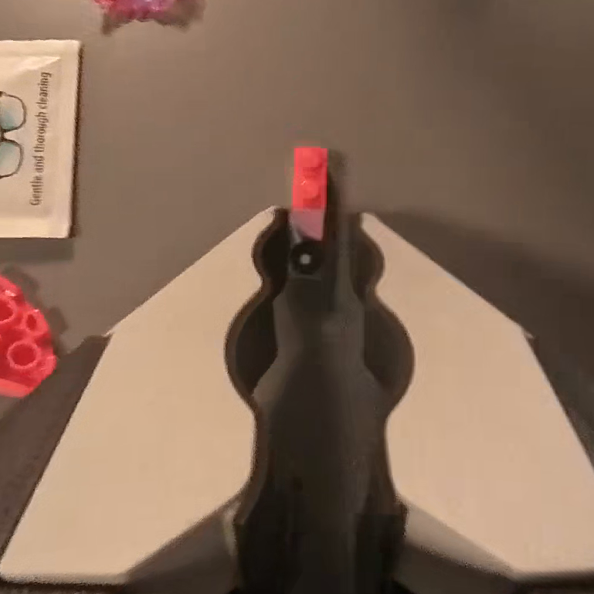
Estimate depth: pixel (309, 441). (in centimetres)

14.2

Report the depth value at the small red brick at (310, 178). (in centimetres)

15.1

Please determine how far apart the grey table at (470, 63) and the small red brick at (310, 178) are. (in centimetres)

6.0

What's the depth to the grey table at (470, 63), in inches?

6.6

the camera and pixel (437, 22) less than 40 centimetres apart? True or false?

true

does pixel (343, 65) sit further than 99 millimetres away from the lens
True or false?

true

